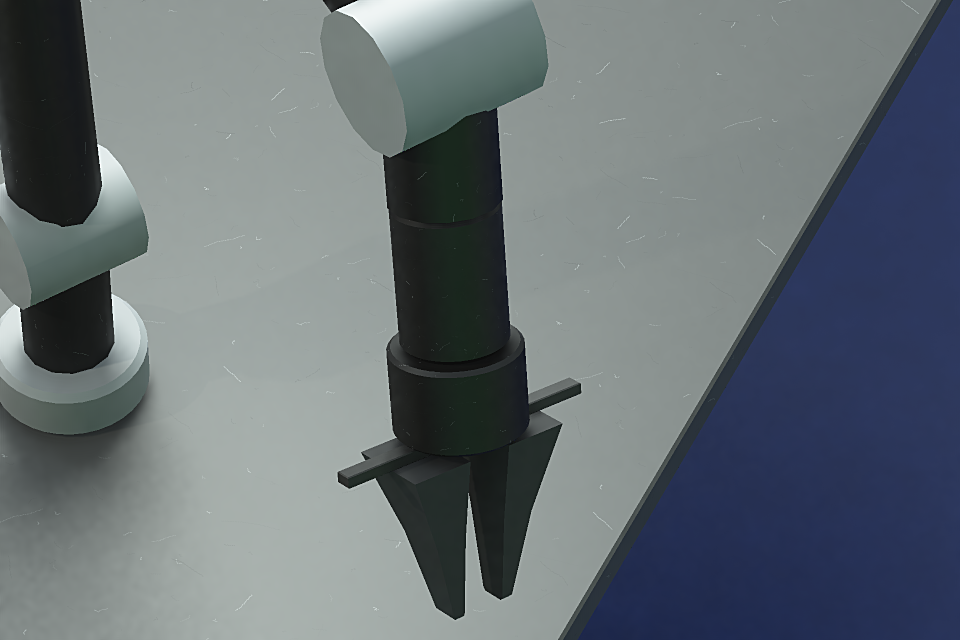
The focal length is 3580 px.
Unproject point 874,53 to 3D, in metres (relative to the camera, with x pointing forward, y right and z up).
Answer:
(2.266, 0.250, 0.169)

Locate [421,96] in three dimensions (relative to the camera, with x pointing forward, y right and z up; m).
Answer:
(1.520, -0.025, 0.095)

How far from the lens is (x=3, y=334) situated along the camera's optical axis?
2.04 meters

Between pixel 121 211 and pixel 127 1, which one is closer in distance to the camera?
pixel 121 211

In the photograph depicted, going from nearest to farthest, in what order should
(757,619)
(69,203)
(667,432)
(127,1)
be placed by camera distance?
(69,203)
(667,432)
(127,1)
(757,619)

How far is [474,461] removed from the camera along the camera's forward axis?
166.2 centimetres

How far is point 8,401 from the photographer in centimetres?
203.4

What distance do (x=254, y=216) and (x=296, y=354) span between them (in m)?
0.11

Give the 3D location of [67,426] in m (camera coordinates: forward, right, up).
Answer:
(2.028, -0.234, -0.060)

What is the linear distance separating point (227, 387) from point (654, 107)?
0.35 meters

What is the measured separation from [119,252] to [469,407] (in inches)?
16.34

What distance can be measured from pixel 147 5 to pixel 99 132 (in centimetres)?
11.6

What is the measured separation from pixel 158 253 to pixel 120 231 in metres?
0.18

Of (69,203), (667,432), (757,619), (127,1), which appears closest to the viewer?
(69,203)

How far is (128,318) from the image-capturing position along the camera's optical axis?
2.05m

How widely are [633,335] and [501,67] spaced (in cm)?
58.1

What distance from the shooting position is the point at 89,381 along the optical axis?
201.9 centimetres

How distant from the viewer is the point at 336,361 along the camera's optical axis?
2.08 metres

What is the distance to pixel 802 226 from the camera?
216.4cm

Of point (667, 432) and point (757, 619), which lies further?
point (757, 619)

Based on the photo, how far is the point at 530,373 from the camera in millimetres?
2079

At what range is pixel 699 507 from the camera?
3.08 metres
